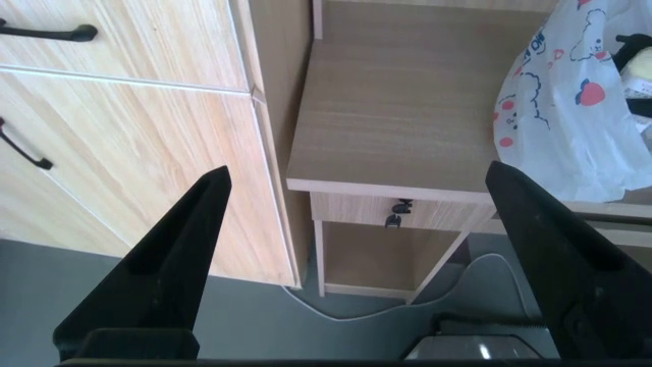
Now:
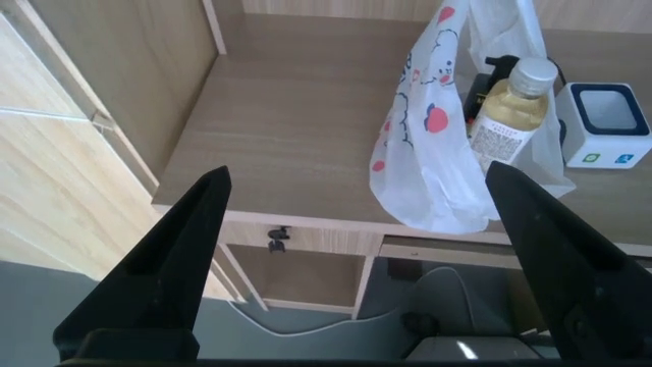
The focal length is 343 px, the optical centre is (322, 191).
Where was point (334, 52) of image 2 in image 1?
[424, 38]
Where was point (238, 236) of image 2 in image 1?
[349, 211]
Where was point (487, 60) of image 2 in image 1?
[617, 38]
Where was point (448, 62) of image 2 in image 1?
[597, 40]
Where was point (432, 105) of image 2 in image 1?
[586, 80]
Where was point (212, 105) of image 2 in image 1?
[321, 87]
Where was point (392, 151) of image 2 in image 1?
[526, 127]
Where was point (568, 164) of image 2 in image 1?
out of view
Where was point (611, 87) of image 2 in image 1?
out of view
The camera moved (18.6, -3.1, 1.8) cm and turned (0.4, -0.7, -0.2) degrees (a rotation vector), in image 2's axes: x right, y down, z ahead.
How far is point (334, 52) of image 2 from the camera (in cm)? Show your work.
Match in image 1: (424, 38)
Lens distortion: small
Corrected for the turn = (424, 38) rotated by (-0.4, 0.7, 0.2) degrees = (429, 41)
Disparity in x = 429 - 334 = 95 px
Pixels from centre = 429 - 322 = 107 px
Depth = (focal length × move right - pixels from centre × move ahead) / disparity = (343 × 18.6 - 107 × 1.8) / 95 = (6379.8 - 192.6) / 95 = 6187.2 / 95 = 65.1 cm
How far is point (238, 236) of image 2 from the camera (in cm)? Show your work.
Match in image 1: (349, 211)
Lens distortion: small
Corrected for the turn = (349, 211) rotated by (-0.4, 0.7, 0.2) degrees = (353, 214)
Disparity in x = 353 - 238 = 115 px
Pixels from centre = 353 - 322 = 31 px
Depth = (focal length × move right - pixels from centre × move ahead) / disparity = (343 × 18.6 - 31 × 1.8) / 115 = (6379.8 - 55.8) / 115 = 6324 / 115 = 55.0 cm
